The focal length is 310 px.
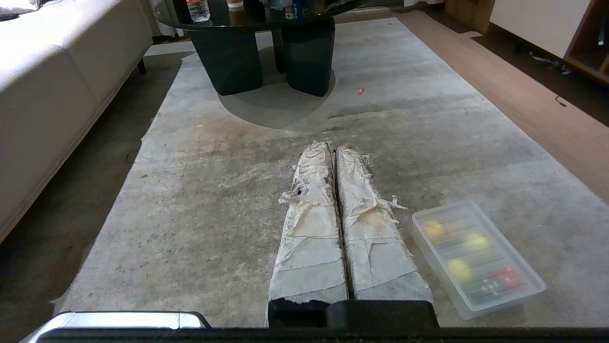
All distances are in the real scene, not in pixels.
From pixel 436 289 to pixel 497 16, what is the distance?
165.2 cm

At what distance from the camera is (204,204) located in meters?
0.994

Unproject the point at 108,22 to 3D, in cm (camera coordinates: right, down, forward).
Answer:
(-85.2, -65.1, 131.6)

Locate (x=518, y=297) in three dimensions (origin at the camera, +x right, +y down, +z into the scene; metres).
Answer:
(0.447, 0.261, 0.636)

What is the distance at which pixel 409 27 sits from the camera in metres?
2.045

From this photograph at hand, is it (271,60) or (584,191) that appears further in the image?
(271,60)

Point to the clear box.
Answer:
[440, 267]

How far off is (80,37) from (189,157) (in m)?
0.588

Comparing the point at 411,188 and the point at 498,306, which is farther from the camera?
the point at 411,188

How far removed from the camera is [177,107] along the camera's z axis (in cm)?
147.6

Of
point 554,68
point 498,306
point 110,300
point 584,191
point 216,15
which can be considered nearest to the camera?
point 498,306

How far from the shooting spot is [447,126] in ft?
3.936

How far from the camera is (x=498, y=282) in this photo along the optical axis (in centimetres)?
67.4

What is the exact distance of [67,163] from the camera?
1.207 metres

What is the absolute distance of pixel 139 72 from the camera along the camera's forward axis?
1825 mm

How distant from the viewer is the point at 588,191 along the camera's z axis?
2.986 feet

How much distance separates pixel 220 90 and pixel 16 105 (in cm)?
79.1

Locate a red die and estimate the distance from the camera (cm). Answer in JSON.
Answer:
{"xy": [506, 276], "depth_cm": 68.2}

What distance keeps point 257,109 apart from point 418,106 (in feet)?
2.342
